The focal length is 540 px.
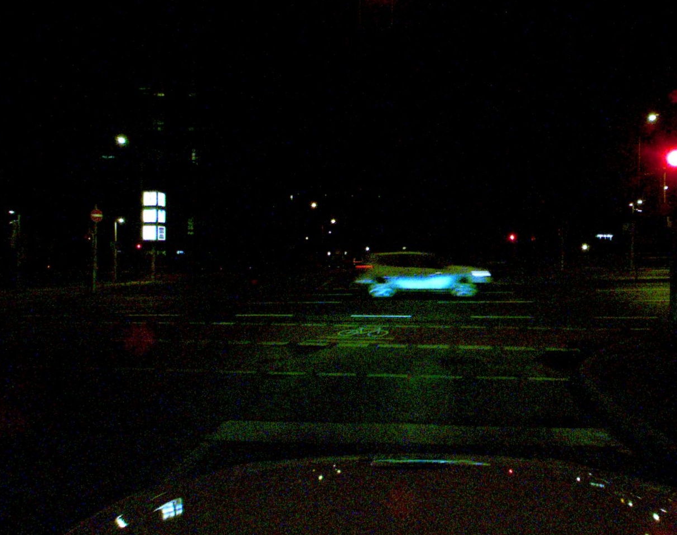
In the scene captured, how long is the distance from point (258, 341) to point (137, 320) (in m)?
4.94

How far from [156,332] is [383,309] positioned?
6.07m

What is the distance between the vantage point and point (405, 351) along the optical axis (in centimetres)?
854

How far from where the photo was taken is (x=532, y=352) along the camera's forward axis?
831 cm

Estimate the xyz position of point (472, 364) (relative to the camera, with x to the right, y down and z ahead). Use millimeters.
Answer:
(1912, 1358, 7535)

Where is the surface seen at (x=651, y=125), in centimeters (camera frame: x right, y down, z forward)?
(2826, -1252, 4571)

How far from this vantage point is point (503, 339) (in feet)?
31.7

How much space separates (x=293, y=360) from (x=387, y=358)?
1.38m

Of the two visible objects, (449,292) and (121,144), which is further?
(121,144)

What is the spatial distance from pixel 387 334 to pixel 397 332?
35 centimetres

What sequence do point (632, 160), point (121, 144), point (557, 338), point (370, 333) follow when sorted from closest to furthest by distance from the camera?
point (557, 338), point (370, 333), point (632, 160), point (121, 144)

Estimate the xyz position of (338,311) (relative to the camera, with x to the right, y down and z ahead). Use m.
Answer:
(0.05, 1.16, 14.48)

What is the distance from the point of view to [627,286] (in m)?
19.7

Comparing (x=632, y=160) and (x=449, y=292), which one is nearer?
(x=449, y=292)

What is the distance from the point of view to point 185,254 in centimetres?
5679

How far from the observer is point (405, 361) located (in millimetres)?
7870

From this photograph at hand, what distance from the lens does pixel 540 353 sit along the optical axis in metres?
8.33

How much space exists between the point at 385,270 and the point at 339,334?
7.70 metres

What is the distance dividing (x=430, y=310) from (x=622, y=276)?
15545 millimetres

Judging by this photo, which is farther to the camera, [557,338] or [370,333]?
[370,333]

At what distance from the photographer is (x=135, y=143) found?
6233 centimetres

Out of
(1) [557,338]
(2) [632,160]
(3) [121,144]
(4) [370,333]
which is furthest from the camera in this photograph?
(3) [121,144]

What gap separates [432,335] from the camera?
10.3 meters
